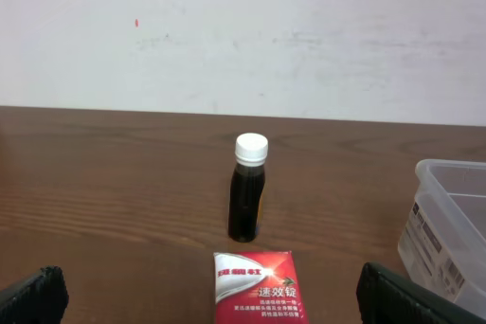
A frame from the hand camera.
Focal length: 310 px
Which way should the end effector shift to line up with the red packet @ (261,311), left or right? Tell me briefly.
Right, no doubt.

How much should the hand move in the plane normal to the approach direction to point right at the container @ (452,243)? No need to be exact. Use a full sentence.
The gripper should go 7 inches to the right and 3 inches down.

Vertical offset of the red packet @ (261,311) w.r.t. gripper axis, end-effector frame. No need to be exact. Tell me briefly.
Estimate: 5 inches down.

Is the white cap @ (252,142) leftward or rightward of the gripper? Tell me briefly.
right

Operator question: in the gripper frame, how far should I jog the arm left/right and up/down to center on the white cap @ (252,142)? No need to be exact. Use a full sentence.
Move the gripper 2 inches to the right and 1 inch down.

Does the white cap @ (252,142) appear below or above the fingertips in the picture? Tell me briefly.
In the picture, the white cap @ (252,142) is above the fingertips.

